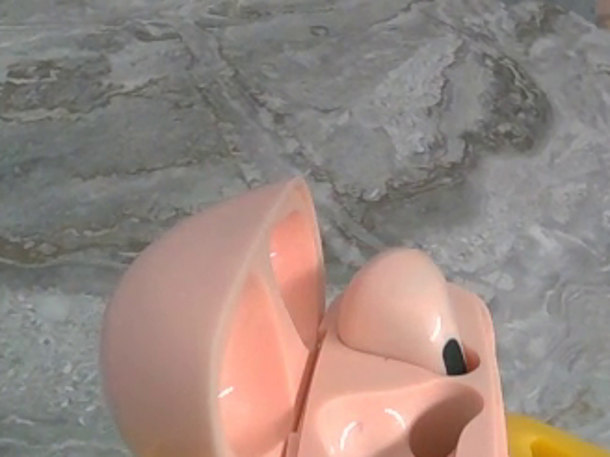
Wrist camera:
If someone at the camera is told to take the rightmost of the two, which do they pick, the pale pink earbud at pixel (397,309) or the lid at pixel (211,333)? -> the pale pink earbud
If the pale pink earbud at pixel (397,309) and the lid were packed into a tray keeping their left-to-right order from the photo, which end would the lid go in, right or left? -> left
